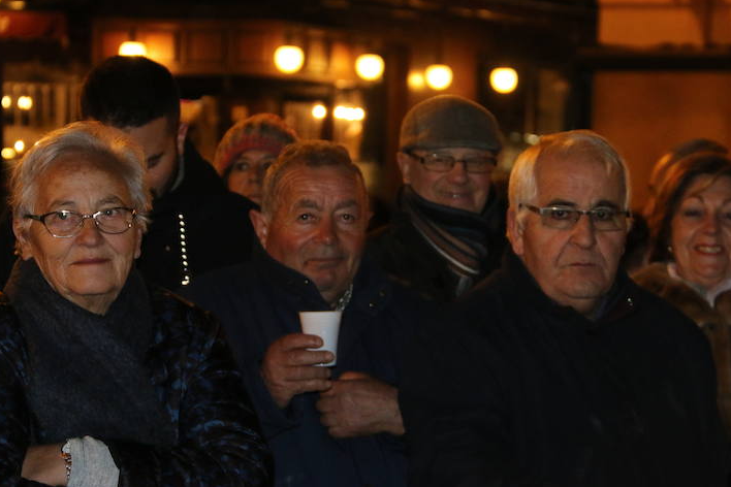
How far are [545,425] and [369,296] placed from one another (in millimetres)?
1037

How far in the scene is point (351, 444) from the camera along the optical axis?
4.33 meters

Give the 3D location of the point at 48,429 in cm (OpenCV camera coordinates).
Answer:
(-77, 45, 336)

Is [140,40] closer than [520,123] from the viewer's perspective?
Yes

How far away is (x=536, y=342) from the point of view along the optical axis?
3.76m

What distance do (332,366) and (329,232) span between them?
441 mm

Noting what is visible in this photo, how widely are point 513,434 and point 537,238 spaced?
0.57m

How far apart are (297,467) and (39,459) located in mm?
1162

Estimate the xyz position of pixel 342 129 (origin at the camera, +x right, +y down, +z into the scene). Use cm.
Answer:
(-32, -157, 1905)

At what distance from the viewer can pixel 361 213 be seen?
4.58 metres

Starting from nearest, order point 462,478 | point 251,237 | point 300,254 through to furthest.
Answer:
point 462,478
point 300,254
point 251,237

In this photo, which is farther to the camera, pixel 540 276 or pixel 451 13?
pixel 451 13

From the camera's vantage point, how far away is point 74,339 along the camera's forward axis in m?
3.44

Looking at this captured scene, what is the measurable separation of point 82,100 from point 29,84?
43.1 ft

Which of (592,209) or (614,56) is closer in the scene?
(592,209)

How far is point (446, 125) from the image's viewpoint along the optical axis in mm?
6149

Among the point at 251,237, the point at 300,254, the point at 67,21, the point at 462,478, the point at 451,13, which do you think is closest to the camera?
the point at 462,478

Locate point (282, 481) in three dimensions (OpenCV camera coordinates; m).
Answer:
(-0.25, 0.73, 4.23)

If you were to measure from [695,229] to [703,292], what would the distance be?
10.9 inches

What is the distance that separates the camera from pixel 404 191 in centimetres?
614

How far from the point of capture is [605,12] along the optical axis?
2041 centimetres

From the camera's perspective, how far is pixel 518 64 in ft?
75.0

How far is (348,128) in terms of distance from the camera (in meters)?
19.2
